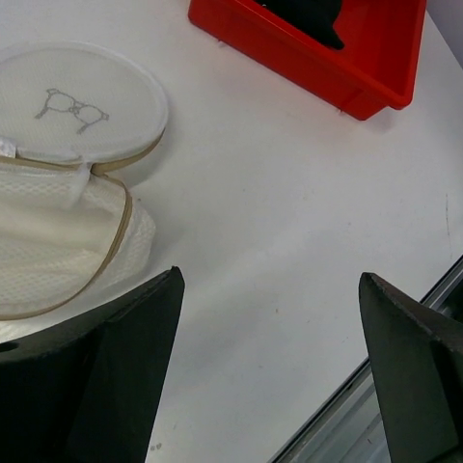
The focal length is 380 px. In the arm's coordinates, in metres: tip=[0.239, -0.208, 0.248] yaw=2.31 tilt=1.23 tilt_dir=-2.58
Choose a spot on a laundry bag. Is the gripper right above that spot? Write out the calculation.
Laundry bag: pixel (45, 241)
Where the gripper would land: (168, 320)
Gap right in the picture: about -0.110 m
Gap up in the picture: about 0.061 m
Picture right, in the arm's axes = (cos(yaw), sin(yaw)) = (cos(2.31), sin(2.31)) = (-0.674, 0.739)
Picture up, in the arm's axes = (-sin(yaw), cos(yaw)) = (-0.739, -0.674)
Move = gap right * picture right + gap up * picture up = -0.110 * (-0.674, 0.739) + 0.061 * (-0.739, -0.674) = (0.029, -0.122) m
Goal = tip + move = (0.239, -0.208) + (0.029, -0.122) = (0.268, -0.330) m
Length of the move = sqrt(0.029^2 + (-0.122)^2) = 0.125 m
Lined up (within 0.02 m)? 0.125 >= 0.02, so no
